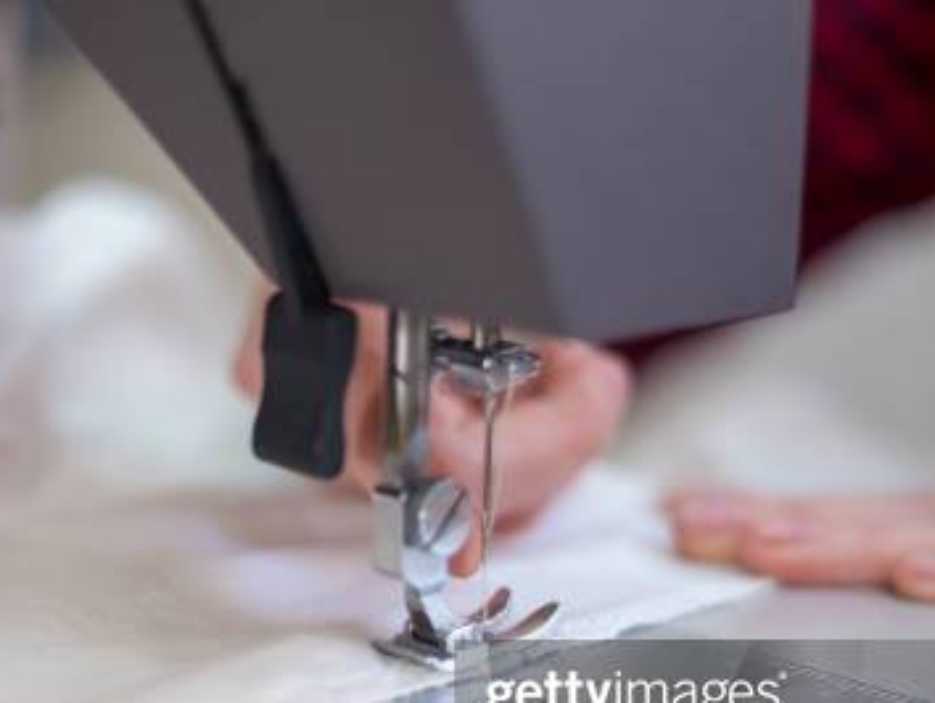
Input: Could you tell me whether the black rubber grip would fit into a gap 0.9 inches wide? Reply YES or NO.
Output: YES
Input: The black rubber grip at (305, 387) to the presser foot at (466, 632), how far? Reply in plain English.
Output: The real-world distance between the black rubber grip at (305, 387) and the presser foot at (466, 632) is approximately 1.8 inches.
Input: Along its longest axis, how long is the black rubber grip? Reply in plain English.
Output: The longest side of the black rubber grip is approximately 1.0 inches.
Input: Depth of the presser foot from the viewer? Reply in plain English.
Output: In this image, the depth of the presser foot is roughly 18.1 inches.
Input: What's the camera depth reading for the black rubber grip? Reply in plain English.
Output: The camera sees the black rubber grip at a depth of 17.9 inches.
